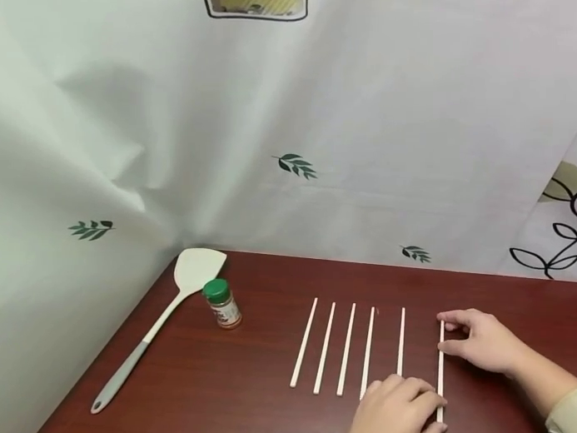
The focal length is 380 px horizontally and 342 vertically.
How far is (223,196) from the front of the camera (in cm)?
66.5

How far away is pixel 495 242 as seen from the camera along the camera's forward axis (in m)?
0.589

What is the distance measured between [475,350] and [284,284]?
35.9 centimetres

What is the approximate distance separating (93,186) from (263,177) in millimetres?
220

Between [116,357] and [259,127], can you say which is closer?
[259,127]

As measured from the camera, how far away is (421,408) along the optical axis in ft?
1.372

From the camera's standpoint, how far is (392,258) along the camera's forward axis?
0.687 meters

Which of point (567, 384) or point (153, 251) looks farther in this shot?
point (153, 251)

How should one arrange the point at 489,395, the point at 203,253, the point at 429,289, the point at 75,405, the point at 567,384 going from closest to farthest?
1. the point at 567,384
2. the point at 489,395
3. the point at 75,405
4. the point at 429,289
5. the point at 203,253

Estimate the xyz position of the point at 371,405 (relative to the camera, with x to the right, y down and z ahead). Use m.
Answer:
(0.096, 0.247, 0.432)

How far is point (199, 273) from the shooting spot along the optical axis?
2.371 ft

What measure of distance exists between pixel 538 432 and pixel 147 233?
64.6cm

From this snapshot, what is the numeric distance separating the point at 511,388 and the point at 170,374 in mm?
484

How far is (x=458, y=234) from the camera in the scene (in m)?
0.601

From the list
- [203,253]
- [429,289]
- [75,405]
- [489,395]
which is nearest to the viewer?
[489,395]

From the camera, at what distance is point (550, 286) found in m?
0.597

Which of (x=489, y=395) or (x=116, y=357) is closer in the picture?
(x=489, y=395)

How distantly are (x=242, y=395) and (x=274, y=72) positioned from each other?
18.41 inches

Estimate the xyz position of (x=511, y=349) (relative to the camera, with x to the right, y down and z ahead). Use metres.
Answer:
(0.282, 0.189, 0.440)

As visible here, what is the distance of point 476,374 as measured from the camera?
1.620 ft

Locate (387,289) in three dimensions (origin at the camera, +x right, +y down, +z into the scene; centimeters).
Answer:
(17.6, 14.5, 66.0)

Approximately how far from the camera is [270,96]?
0.498m

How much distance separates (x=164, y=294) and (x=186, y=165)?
0.261 metres
